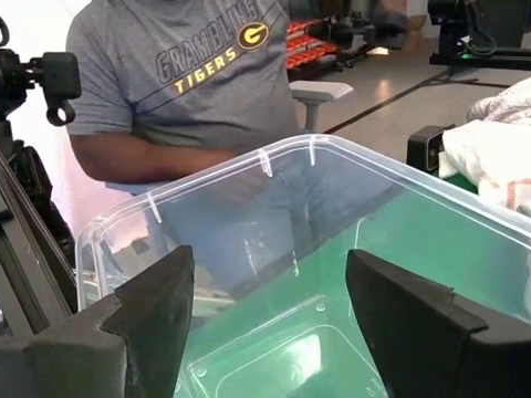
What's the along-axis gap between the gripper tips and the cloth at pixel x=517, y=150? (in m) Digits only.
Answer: 0.233
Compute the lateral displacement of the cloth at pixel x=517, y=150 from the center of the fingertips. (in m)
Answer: 0.257 right
